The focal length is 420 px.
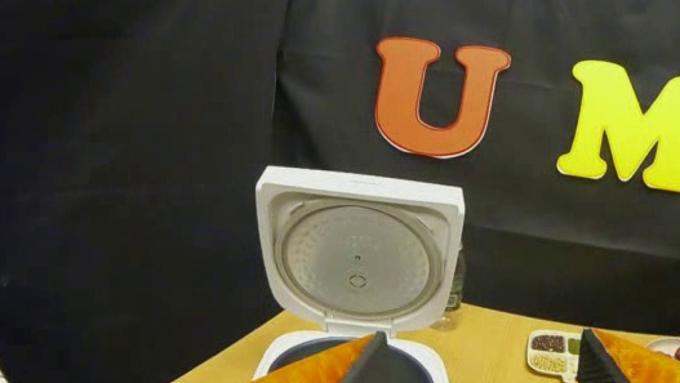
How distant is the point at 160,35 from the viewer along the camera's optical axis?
745 millimetres

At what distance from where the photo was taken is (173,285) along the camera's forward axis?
90.5 cm

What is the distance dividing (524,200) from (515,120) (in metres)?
0.196

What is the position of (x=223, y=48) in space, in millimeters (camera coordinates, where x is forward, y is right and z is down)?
(855, -283, -340)

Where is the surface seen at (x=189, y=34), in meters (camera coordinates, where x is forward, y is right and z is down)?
(0.787, -0.351, -0.351)

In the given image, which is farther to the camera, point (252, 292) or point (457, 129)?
point (252, 292)

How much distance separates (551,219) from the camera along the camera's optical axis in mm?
781

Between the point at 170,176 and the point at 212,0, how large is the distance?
0.423 metres

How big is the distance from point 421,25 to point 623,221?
67.2cm

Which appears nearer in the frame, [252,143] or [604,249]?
[604,249]

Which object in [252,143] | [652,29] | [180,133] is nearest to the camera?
[652,29]

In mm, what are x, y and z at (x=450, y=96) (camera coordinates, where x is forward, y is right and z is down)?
(847, 234, -235)

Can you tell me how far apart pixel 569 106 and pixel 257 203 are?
65.9 centimetres

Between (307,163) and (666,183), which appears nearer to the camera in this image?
(666,183)

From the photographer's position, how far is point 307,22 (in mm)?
948

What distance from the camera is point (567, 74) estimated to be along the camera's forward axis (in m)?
0.718

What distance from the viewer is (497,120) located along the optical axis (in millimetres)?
808

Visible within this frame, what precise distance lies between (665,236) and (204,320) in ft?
3.638

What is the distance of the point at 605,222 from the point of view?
0.725 meters

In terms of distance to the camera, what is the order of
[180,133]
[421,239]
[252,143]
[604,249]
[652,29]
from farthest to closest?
[252,143] → [180,133] → [604,249] → [652,29] → [421,239]

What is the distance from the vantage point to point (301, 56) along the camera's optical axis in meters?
0.974

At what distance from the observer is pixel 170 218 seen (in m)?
0.876

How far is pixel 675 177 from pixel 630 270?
25.6 cm
